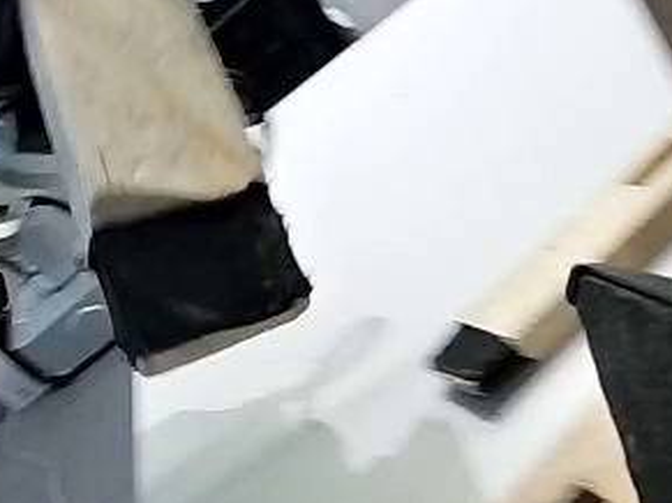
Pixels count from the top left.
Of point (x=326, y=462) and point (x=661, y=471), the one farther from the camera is point (x=326, y=462).
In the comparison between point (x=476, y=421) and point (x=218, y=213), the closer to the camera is point (x=218, y=213).
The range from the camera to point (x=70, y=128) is 0.172 meters.
